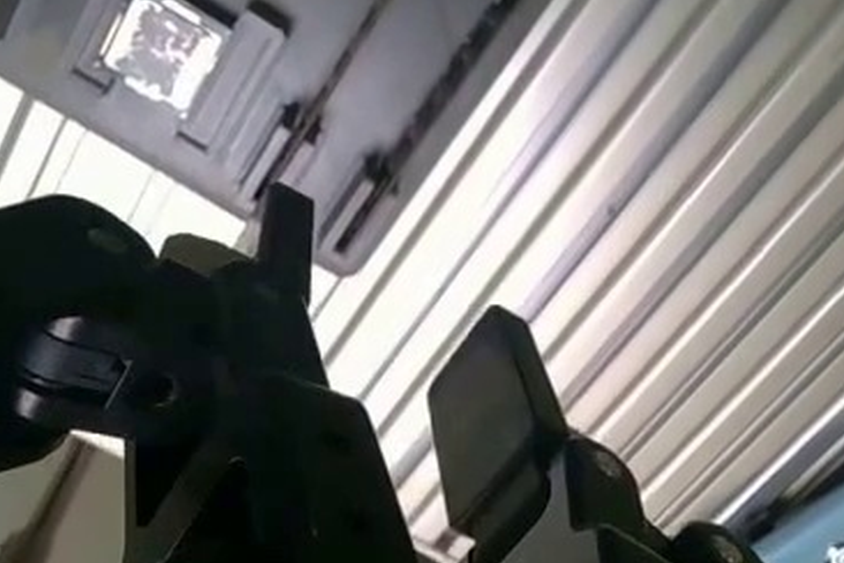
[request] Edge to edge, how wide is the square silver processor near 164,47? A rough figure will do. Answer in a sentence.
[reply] For the square silver processor near 164,47, the width is 35 mm.
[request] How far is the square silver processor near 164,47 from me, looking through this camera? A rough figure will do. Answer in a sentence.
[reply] The square silver processor near 164,47 lies at roughly 320 mm from the camera.
